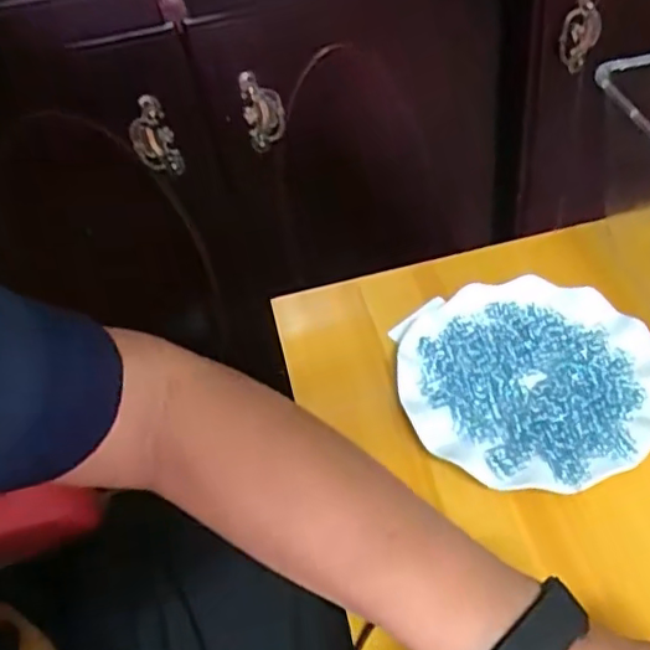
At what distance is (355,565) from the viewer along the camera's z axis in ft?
1.007

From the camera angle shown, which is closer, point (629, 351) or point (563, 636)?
point (563, 636)

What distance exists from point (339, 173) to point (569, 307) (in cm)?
39.9

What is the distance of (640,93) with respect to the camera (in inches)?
29.73

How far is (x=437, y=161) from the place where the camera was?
0.834m

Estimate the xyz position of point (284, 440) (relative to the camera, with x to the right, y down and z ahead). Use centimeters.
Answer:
(-1.8, 5.5, 33.5)

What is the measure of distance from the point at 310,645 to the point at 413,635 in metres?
0.157

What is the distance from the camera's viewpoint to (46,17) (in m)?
0.628

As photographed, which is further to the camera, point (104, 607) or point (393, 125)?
point (393, 125)

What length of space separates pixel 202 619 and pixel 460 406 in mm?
212

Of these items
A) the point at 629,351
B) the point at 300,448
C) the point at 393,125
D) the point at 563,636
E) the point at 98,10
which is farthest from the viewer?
the point at 393,125

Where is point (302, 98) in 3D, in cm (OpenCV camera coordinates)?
(-2.2, -24.5, 76.4)

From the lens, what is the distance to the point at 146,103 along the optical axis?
696 millimetres

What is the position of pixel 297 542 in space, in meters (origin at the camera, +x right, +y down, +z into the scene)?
(-0.012, 0.098, 0.319)

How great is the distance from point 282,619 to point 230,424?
172 millimetres

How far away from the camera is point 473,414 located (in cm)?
46.9

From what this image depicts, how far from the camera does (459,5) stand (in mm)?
719

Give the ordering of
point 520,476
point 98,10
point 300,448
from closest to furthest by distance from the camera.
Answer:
point 300,448, point 520,476, point 98,10

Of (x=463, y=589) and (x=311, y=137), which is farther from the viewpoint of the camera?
(x=311, y=137)

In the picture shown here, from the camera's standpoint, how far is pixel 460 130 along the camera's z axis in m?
0.811

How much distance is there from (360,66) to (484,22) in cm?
14.5

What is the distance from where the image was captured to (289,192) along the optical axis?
0.838 meters

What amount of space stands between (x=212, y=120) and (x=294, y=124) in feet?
0.291
